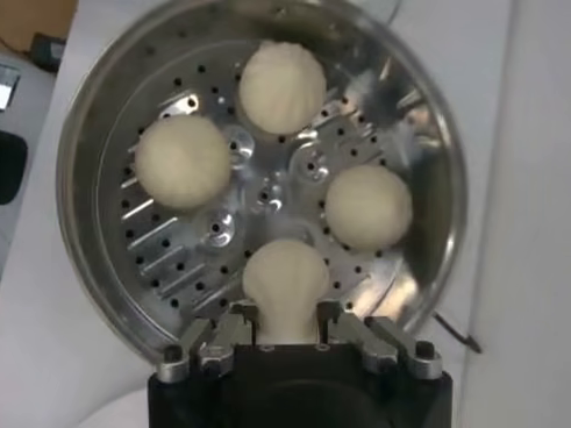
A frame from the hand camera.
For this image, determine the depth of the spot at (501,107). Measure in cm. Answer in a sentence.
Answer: From the viewpoint of this photo, the spot at (501,107) is 57.6 cm away.
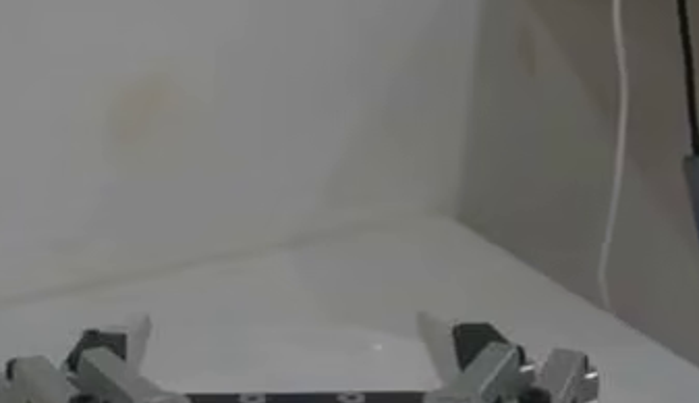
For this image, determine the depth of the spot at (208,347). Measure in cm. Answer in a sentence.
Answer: From the viewpoint of this photo, the spot at (208,347) is 46.2 cm away.
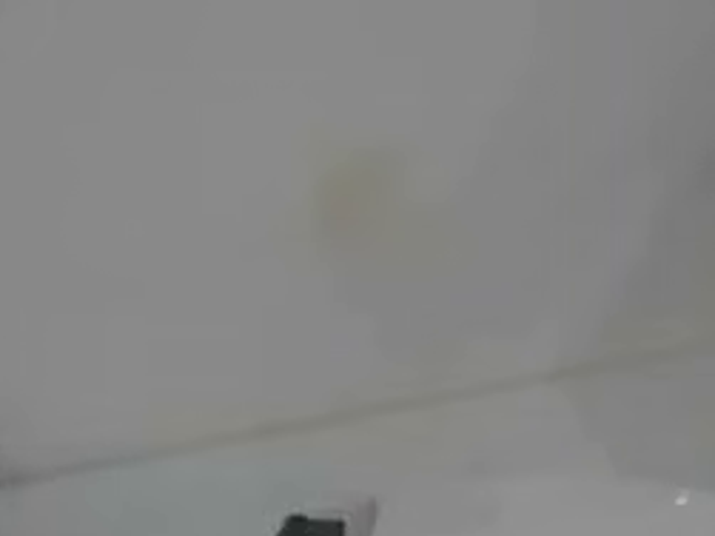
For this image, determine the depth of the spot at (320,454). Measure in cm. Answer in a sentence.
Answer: From the viewpoint of this photo, the spot at (320,454) is 56.7 cm away.
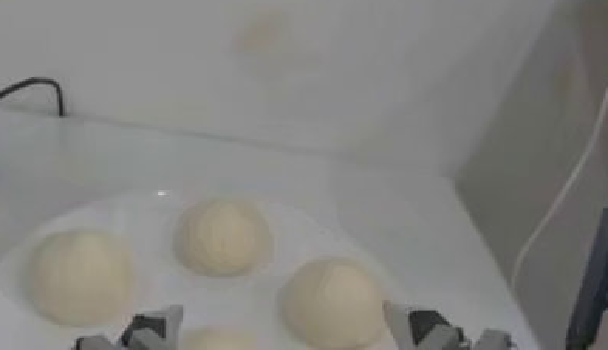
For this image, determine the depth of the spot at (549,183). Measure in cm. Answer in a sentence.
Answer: From the viewpoint of this photo, the spot at (549,183) is 73.1 cm away.
